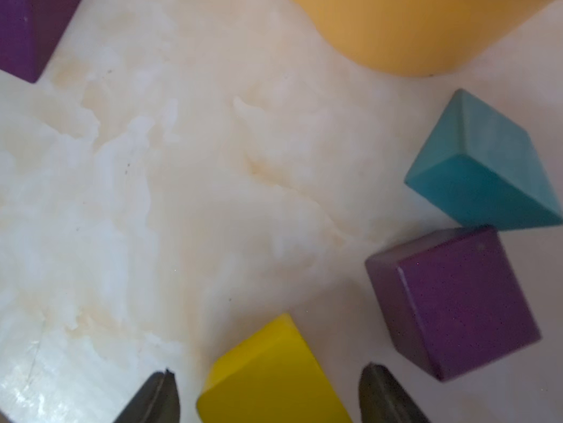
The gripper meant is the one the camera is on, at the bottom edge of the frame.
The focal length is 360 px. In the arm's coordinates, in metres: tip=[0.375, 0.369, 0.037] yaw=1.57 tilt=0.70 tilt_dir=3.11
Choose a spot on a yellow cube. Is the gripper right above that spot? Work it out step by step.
Yellow cube: pixel (276, 411)
Going straight down, the gripper lands at: (270, 390)
Gap right in the image ≈ 0.001 m
Gap up in the image ≈ -0.003 m
Image right, in the arm's axes = (cos(yaw), sin(yaw)) = (cos(1.57), sin(1.57)) = (0.001, 1.000)
Image up, in the arm's axes = (-sin(yaw), cos(yaw)) = (-1.000, 0.001)
Move = gap right × image right + gap up × image up = 0.001 × (0.001, 1.000) + (-0.003) × (-1.000, 0.001) = (0.003, 0.001) m
New position = tip + move = (0.375, 0.369) + (0.003, 0.001) = (0.378, 0.370) m
Length of the move = √(0.003² + 0.001²) = 0.003 m
Lined up (within 0.02 m)? 0.003 < 0.02, so yes
